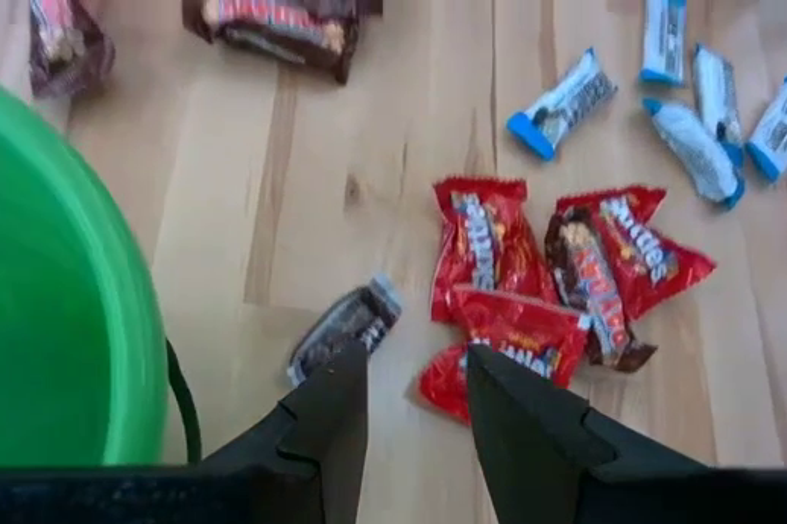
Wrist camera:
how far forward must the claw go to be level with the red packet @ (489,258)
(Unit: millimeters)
145 millimeters in the pointing direction.
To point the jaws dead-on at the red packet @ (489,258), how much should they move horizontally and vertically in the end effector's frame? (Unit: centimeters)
Move the gripper 4.8 centimeters to the right and 2.2 centimeters down.
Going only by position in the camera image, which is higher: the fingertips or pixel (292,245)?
Pixel (292,245) is higher in the camera image.
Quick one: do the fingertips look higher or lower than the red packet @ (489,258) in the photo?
In the photo, the fingertips appear lower than the red packet @ (489,258).
